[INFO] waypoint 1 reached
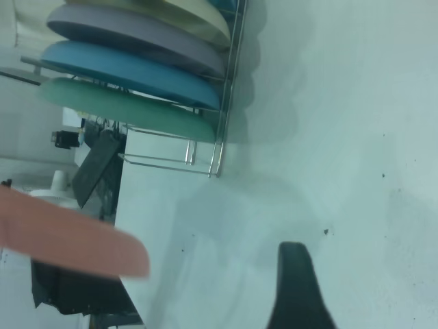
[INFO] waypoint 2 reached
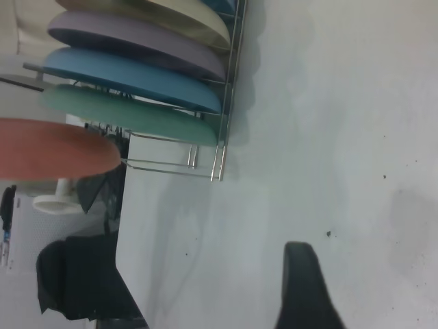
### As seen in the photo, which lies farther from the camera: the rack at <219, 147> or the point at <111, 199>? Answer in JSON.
{"value": "point at <111, 199>"}

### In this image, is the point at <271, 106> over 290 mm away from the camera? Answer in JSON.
{"value": true}

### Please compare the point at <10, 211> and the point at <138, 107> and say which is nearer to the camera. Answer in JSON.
{"value": "point at <138, 107>"}

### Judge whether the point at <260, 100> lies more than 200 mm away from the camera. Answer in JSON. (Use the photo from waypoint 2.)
{"value": true}

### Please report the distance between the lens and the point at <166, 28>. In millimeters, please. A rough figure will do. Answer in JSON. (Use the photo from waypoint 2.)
{"value_mm": 382}

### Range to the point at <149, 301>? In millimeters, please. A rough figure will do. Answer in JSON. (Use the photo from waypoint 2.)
{"value_mm": 677}

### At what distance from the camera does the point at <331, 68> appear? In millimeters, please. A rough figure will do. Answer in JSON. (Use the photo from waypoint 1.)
{"value_mm": 322}

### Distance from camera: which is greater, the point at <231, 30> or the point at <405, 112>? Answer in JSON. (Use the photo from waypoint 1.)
{"value": "point at <231, 30>"}

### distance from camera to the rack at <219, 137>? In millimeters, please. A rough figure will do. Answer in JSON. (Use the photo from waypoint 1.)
{"value_mm": 481}

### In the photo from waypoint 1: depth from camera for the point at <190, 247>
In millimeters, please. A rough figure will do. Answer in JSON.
{"value_mm": 529}

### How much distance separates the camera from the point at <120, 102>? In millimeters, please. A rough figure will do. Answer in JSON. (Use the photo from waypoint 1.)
{"value_mm": 381}

